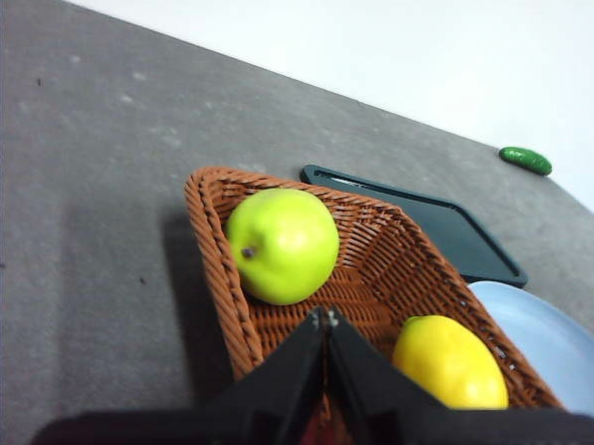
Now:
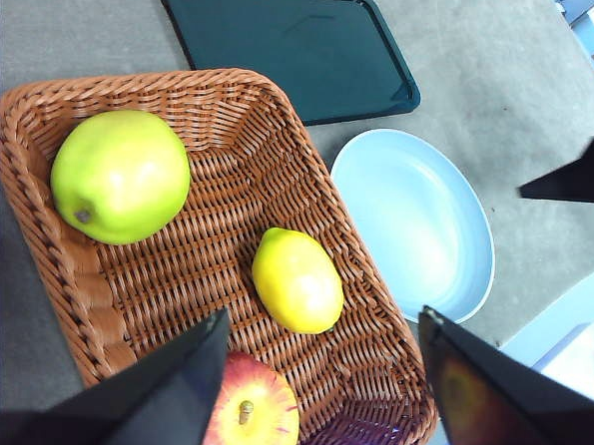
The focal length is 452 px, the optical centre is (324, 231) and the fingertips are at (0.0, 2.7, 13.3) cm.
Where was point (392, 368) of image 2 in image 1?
out of view
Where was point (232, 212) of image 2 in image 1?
[364, 318]
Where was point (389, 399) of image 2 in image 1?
out of view
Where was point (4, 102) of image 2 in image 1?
[203, 169]
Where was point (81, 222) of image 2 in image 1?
[246, 260]
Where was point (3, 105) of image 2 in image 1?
[202, 170]
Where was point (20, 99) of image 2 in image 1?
[214, 171]
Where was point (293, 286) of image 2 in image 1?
[449, 360]
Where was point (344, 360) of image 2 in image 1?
out of view
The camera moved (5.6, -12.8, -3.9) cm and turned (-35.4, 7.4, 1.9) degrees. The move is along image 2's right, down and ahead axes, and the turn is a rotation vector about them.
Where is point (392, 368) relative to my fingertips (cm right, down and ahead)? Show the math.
Match in image 1: out of view, so can't triangulate
Depth ≈ 32.9 cm
Right of the camera = (x − centre x) × depth / focal length = (392 − 324) × 32.9 / 452 = 4.9 cm
Down from the camera = (y − centre y) × depth / focal length = (368 − 231) × 32.9 / 452 = 10.0 cm
Offset = (right, down, depth) − fingertips = (4.9, 10.0, 32.9) − (0.0, 2.7, 13.3) = (4.9, 7.3, 19.6) cm
Is that point where the fingertips would close? no
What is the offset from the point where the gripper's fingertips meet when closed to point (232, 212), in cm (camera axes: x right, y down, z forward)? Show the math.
Match in image 1: (364, 318)
Lens distortion: small
Corrected for the turn = (364, 318) rotated by (35.4, -7.4, -1.9) degrees = (302, 24)
Parallax in y = 24 − 212 = -188 px
Pixels from centre = 24 − 231 = -207 px
Depth = (focal length × move down − pixels from centre × move ahead) / parallax = (452 × (-12.8) − (-207) × (-3.9)) / (-188) = (-5785.6 − 807.3) / (-188) = -6592.9 / (-188) = 35.1 cm
Right of the camera = (x − centre x) × depth / focal length = (232 − 324) × 35.1 / 452 = -7.1 cm
Down from the camera = (y − centre y) × depth / focal length = (212 − 231) × 35.1 / 452 = -1.5 cm
Offset = (right, down, depth) − fingertips = (-7.1, -1.5, 35.1) − (0.0, 2.7, 13.3) = (-7.1, -4.2, 21.8) cm
Is that point where the fingertips would close? no
